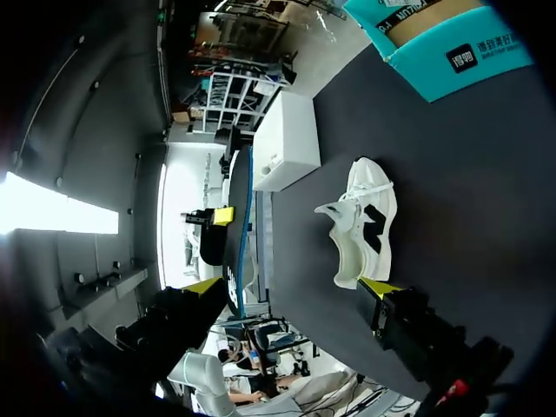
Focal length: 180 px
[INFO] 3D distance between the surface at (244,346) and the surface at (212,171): 414 centimetres.
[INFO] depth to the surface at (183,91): 237 centimetres.
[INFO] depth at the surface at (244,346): 182 centimetres.
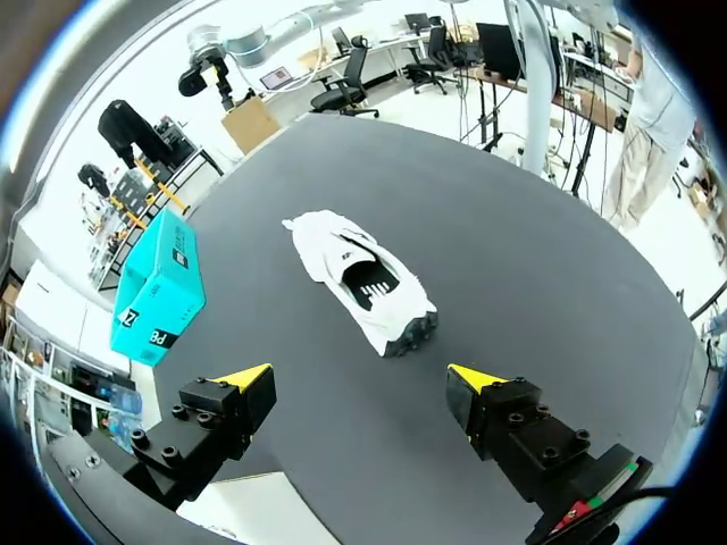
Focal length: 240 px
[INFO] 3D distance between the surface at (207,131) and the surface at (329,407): 327 centimetres.
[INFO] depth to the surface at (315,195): 52 centimetres.
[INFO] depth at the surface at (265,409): 9 centimetres.
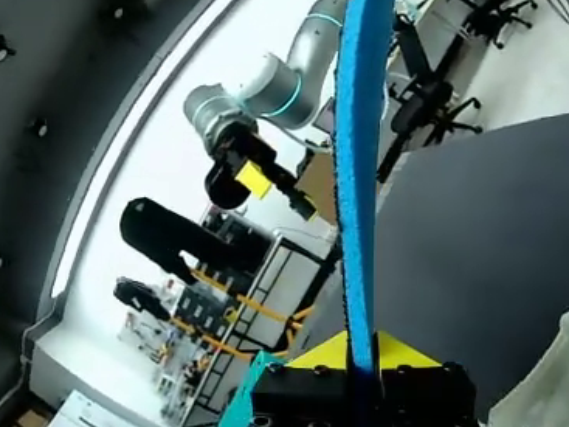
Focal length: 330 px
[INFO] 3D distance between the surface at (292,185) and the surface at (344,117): 40 centimetres.
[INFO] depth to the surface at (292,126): 64 centimetres.
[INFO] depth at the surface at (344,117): 7 centimetres.
